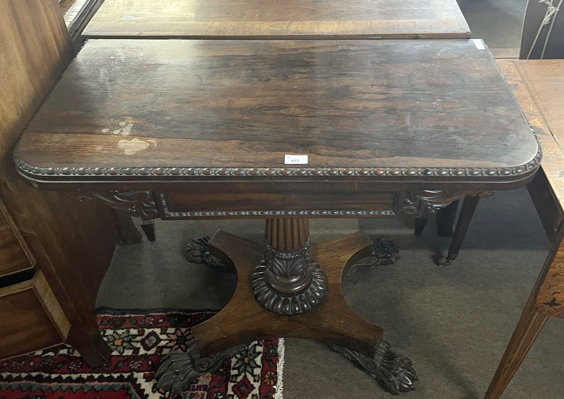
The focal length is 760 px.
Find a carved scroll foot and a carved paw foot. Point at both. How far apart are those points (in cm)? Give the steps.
Carved scroll foot: pixel (383, 367), depth ≈ 160.7 cm
Carved paw foot: pixel (188, 366), depth ≈ 161.6 cm
Difference in the image plane ≈ 41.6 cm
Depth difference = 161.6 − 160.7 = 0.9 cm
Distance = √(difference in the image plane² + depth difference²) = √(41.6² + 0.9²) = 41.6 cm
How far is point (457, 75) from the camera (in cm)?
138.3
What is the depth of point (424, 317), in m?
1.76
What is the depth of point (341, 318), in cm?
163.2
